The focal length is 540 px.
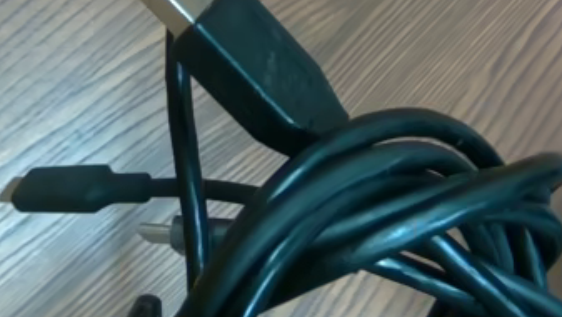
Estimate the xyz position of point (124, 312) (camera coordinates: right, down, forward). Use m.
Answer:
(-0.084, 0.082, 0.282)

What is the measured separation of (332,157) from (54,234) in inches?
9.16

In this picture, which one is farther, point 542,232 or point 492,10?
point 492,10

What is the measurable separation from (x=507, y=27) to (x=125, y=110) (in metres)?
0.29

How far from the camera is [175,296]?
0.963 feet

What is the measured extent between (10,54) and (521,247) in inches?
11.01

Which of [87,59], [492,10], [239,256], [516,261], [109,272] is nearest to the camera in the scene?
[239,256]

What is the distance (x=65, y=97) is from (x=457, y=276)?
257mm

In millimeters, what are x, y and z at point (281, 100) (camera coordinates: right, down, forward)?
(0, -10, 94)

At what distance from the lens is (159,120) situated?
31.2 cm

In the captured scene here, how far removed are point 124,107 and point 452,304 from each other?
0.24 meters

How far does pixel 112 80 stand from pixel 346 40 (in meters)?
0.16

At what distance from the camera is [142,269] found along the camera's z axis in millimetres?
290

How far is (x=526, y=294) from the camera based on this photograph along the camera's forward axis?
0.10m

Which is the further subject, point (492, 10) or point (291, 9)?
point (492, 10)

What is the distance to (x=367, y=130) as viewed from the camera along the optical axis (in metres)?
0.09

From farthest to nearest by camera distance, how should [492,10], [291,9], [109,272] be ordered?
[492,10] → [291,9] → [109,272]

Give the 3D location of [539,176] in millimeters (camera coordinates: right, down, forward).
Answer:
(42, 3, 97)

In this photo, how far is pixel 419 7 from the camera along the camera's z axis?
0.40m

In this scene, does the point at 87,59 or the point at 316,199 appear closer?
the point at 316,199

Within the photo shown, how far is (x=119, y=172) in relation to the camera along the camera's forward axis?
0.976 ft

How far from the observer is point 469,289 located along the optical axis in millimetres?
97

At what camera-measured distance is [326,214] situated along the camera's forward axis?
8.5 centimetres
